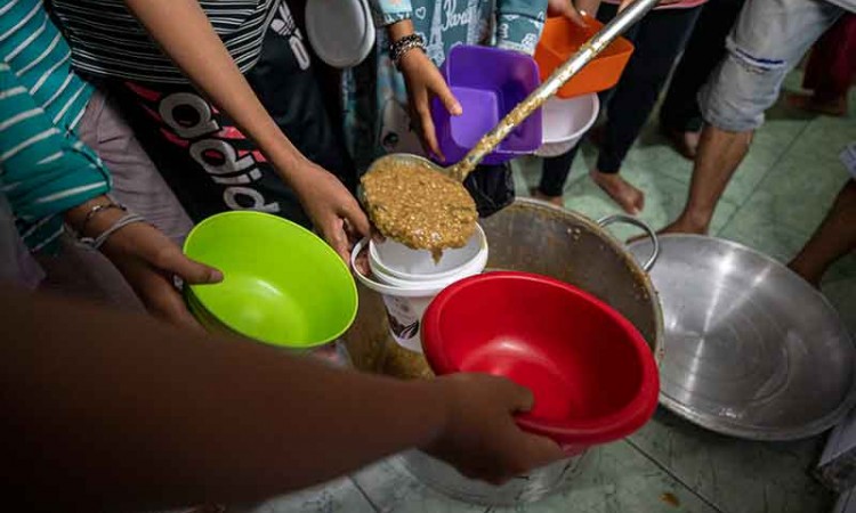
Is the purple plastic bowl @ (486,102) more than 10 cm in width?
Yes.
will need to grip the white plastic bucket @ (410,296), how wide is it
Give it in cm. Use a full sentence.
The white plastic bucket @ (410,296) has a width of 14.9 cm.
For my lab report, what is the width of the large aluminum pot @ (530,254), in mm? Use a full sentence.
Width-wise, the large aluminum pot @ (530,254) comes in at 439 mm.
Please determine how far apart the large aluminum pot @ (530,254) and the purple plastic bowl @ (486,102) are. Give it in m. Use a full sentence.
The vector from the large aluminum pot @ (530,254) to the purple plastic bowl @ (486,102) has a length of 0.240 m.
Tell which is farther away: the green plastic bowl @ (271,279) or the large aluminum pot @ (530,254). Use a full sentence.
In terms of distance to the camera, between the green plastic bowl @ (271,279) and the large aluminum pot @ (530,254) the larger belongs to the large aluminum pot.
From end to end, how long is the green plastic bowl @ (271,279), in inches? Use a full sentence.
Along its longest axis, the green plastic bowl @ (271,279) measures 8.3 in.
